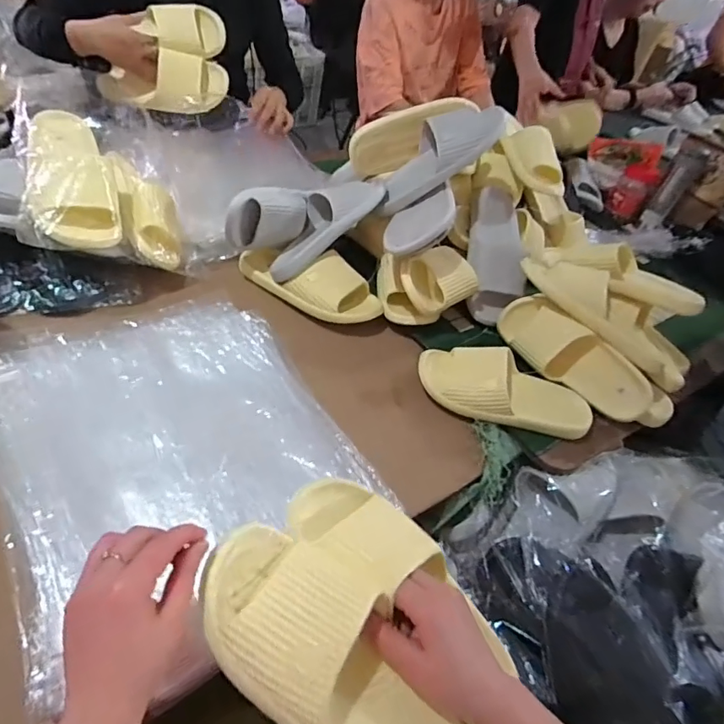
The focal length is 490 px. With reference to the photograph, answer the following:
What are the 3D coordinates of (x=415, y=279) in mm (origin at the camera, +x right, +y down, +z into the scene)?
(89, -137, 814)

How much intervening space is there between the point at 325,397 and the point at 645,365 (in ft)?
1.652

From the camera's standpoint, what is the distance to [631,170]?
1.470m

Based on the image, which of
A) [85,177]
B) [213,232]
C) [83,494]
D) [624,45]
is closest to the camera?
[83,494]

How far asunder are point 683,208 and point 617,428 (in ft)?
3.572

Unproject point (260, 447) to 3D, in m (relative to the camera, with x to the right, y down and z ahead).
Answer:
(-0.119, 0.101, 0.574)

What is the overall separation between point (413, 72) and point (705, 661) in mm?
1568

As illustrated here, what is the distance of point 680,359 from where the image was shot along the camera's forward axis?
891mm

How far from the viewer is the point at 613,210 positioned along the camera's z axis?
148.4cm

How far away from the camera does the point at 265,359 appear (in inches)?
26.53

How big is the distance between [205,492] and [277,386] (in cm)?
16.3

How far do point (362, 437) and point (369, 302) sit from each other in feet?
0.814

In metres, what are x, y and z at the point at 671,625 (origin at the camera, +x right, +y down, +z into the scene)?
(0.322, 0.274, 0.509)

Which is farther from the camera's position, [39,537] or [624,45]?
[624,45]

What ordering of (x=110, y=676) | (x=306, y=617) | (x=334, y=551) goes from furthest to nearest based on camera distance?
(x=334, y=551) → (x=306, y=617) → (x=110, y=676)

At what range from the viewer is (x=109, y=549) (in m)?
0.357

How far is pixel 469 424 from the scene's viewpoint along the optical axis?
2.321ft

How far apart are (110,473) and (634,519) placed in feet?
2.161

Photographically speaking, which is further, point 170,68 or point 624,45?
point 624,45

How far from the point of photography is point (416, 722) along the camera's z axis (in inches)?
16.04

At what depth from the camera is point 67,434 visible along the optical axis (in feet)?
1.723

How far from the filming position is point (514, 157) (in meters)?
1.005
